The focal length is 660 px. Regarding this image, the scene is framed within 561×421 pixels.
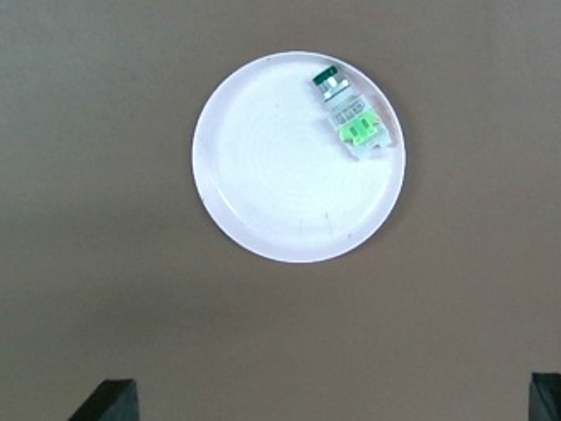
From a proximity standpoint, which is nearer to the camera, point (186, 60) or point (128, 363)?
point (186, 60)

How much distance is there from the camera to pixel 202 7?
580mm

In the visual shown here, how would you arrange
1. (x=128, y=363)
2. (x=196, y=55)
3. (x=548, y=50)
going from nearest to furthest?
1. (x=548, y=50)
2. (x=196, y=55)
3. (x=128, y=363)

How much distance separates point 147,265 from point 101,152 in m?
0.110

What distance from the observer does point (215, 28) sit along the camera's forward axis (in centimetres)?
58.2

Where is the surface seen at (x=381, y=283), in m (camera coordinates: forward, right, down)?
(0.605, 0.092, 0.066)

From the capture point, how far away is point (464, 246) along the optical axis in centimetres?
58.7

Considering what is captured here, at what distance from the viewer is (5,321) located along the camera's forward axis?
0.663m

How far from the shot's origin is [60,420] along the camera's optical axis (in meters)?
0.674

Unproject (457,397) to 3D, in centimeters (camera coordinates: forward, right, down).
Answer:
(61.5, 16.5, 17.4)

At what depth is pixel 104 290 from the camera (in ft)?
2.111

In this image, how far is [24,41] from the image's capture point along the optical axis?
0.609 meters

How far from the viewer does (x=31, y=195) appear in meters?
0.636

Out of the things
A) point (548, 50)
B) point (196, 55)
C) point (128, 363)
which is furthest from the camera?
point (128, 363)

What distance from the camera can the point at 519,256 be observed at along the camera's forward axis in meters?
0.581

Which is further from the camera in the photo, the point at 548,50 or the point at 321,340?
the point at 321,340

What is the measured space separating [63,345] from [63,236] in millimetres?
103

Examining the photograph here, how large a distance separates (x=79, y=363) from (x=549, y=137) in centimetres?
47.8

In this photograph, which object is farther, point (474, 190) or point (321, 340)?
point (321, 340)

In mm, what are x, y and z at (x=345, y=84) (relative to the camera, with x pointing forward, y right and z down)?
(552, 55, -107)

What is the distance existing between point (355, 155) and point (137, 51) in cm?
21.4

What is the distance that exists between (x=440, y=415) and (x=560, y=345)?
12.8 cm

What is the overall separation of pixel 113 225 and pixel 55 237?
5.5cm
